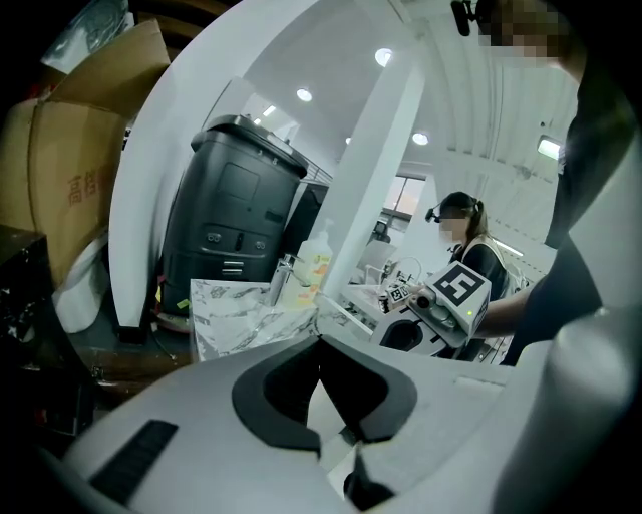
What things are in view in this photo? There is a cardboard box, a large dark plastic case, a bottle, a metal faucet, a marble-patterned surface, a white pillar, people, ceiling lights and gripper devices.
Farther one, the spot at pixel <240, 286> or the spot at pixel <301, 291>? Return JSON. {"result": "spot at pixel <301, 291>"}
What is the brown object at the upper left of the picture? An open cardboard box
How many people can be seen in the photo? Two people
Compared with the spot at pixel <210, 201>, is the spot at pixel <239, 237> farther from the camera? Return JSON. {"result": true}
